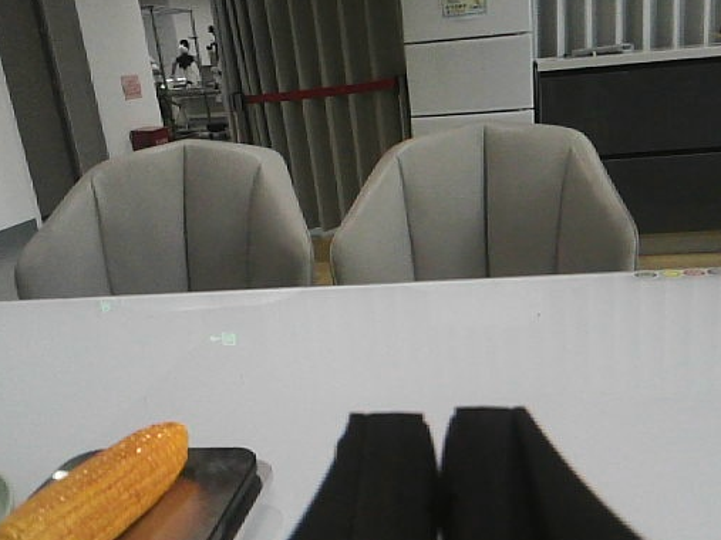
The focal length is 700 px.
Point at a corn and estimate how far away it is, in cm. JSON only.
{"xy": [71, 519], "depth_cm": 36.5}
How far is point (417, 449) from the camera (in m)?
0.11
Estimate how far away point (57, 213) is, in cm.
118.8
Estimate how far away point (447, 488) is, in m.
0.10
